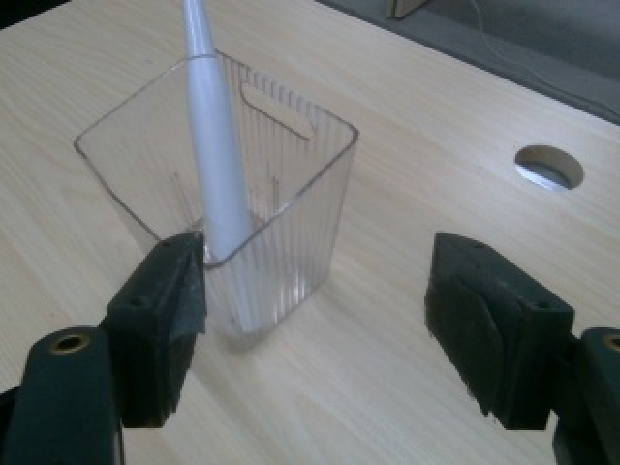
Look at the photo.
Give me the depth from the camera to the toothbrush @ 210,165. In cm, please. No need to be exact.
22

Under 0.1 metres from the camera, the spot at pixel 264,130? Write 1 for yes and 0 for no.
0

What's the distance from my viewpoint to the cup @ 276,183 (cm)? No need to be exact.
26

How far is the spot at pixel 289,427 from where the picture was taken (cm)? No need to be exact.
23

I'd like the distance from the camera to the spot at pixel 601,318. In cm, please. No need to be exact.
27

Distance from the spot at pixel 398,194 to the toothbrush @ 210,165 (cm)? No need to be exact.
16

